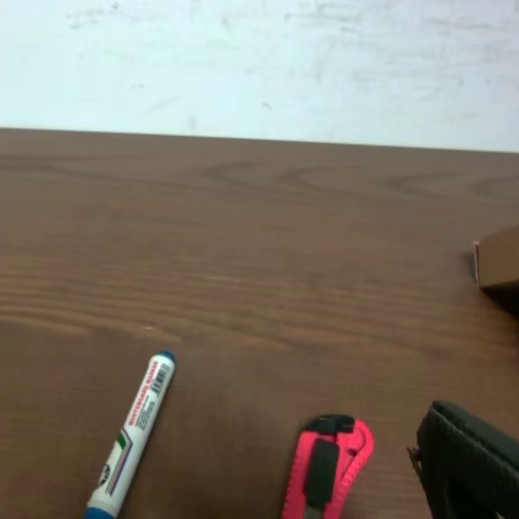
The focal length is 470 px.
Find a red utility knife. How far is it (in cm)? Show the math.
Location: (333, 449)
Endpoints: (292, 461), (357, 476)
Apparent size = √((357 - 292)² + (476 - 461)²) = 67 px
True size ≈ 3.2 cm
Depth = focal length × true size / apparent size = 470 × 3.2 / 67 = 22.4 cm
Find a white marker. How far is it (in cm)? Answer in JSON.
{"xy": [107, 499], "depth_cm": 21.5}
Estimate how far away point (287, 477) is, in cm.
23.9
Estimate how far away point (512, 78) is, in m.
0.511
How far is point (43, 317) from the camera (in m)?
0.331
